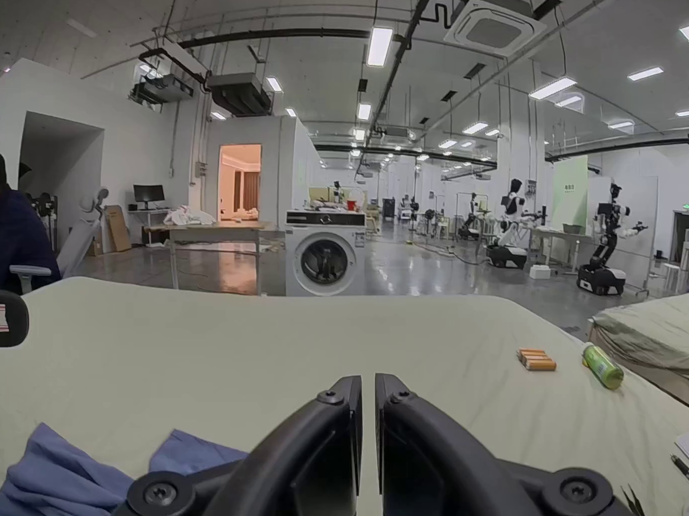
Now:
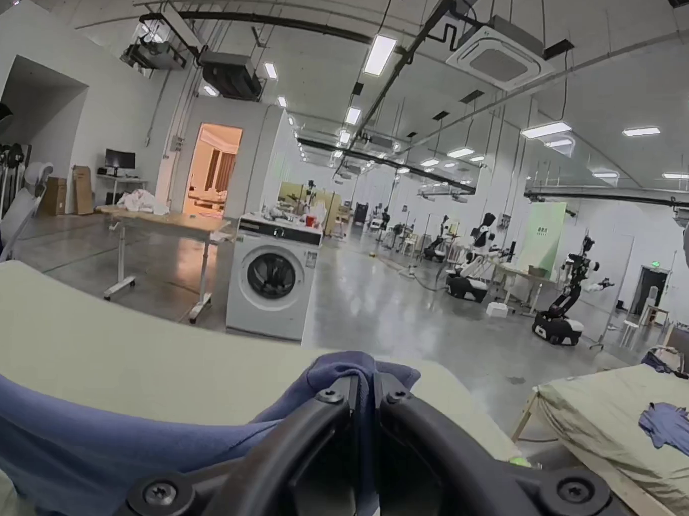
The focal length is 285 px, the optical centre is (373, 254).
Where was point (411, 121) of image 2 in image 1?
[421, 107]
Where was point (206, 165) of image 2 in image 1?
[230, 187]
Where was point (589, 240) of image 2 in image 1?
[616, 187]
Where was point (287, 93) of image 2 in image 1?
[295, 103]
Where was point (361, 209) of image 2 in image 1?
[388, 204]
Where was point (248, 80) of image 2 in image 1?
[257, 96]
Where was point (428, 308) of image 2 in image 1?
[473, 282]
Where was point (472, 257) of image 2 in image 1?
[506, 226]
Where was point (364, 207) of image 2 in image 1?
[390, 202]
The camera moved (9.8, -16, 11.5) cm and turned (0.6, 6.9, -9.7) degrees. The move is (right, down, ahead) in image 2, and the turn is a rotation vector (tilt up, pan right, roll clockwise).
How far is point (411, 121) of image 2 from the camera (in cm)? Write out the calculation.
Match in image 1: (421, 107)
Lens distortion: too large to triangulate
Estimated depth ≈ 894.0 cm
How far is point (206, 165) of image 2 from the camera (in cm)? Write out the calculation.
Match in image 1: (230, 187)
Lens distortion: too large to triangulate
Estimated depth ≈ 608.8 cm
